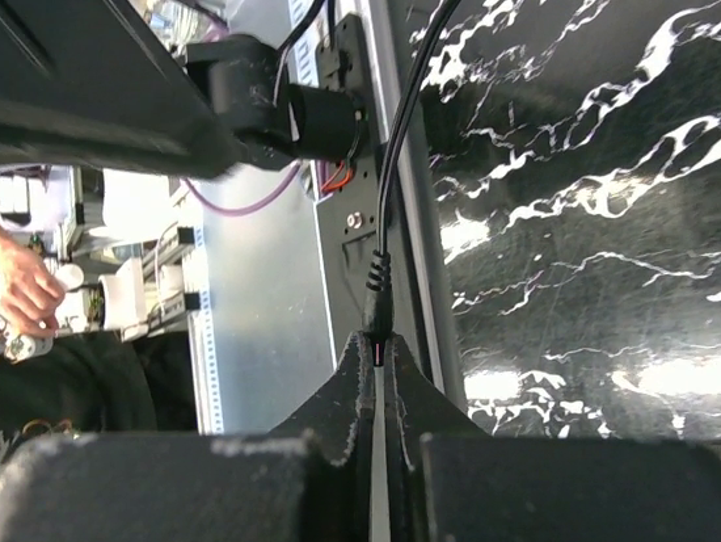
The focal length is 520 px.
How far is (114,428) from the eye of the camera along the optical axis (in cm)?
104.4

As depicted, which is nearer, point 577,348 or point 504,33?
point 577,348

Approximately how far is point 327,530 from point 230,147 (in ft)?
0.422

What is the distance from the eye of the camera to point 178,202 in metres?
0.904

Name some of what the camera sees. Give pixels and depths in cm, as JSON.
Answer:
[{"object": "black plug", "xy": [378, 333], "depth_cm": 13.7}]

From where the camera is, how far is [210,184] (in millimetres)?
773

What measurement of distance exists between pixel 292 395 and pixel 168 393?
2.048 ft

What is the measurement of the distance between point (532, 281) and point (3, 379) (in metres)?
1.073

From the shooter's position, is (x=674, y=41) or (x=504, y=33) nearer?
(x=674, y=41)

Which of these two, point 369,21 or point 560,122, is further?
point 369,21

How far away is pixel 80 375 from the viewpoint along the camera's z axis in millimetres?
1062

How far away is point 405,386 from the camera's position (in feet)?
0.330

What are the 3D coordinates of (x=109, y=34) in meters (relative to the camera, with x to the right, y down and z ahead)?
(-0.058, -0.055, 0.122)

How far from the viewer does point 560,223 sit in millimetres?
306

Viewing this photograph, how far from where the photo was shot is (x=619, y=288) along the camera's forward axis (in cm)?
27.7

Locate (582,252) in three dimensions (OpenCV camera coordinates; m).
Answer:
(0.130, -0.011, 0.294)

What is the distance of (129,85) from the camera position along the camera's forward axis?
4.80 inches

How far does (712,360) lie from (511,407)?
132 mm
